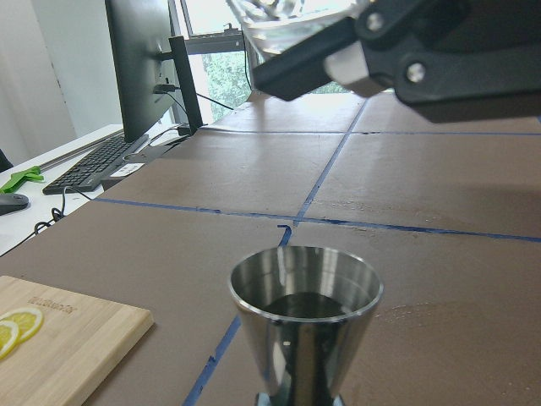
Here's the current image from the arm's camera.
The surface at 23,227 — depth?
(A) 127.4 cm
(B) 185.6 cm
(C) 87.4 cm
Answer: (C)
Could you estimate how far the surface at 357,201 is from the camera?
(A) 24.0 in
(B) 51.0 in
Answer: (A)
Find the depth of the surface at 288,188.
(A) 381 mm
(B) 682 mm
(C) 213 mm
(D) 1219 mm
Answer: (B)
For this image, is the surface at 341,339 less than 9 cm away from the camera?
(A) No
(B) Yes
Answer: (A)
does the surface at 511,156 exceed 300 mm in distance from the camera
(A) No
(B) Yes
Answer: (B)
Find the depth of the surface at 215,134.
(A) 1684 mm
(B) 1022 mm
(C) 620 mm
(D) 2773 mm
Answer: (B)
